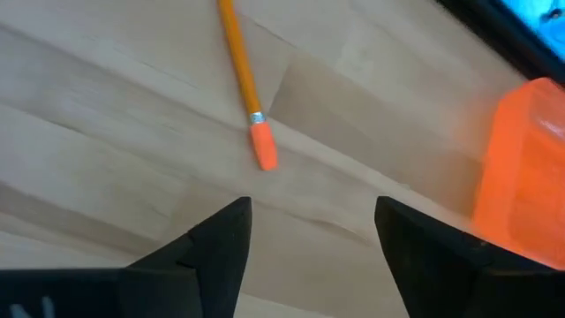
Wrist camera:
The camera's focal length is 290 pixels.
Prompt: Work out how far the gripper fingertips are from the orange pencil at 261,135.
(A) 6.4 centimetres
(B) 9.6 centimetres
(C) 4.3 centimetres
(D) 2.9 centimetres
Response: (A) 6.4 centimetres

